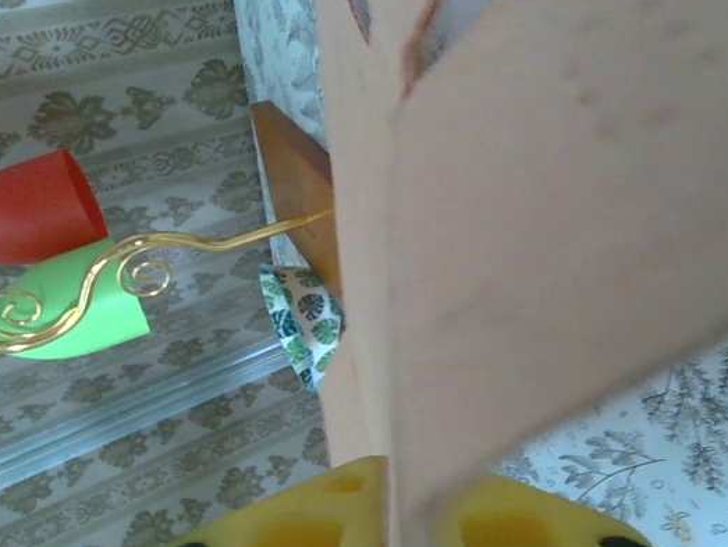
**Is point <63, 341> more remote from the camera than point <57, 416>? Return a boolean.**
False

**What's the as-the-crow-flies distance from point <163, 441> to point <91, 226> in meters? Use a full sentence.**
The distance from point <163, 441> to point <91, 226> is 0.518 m.

**How distant is point <63, 341> from point <57, 416> in meters? Use a full sentence.**
The distance from point <57, 416> to point <63, 341> is 0.498 m.

**In this picture, how far from the camera is point <163, 441> in meters? Use a full sentence.**
In camera coordinates, point <163, 441> has a depth of 0.853 m.

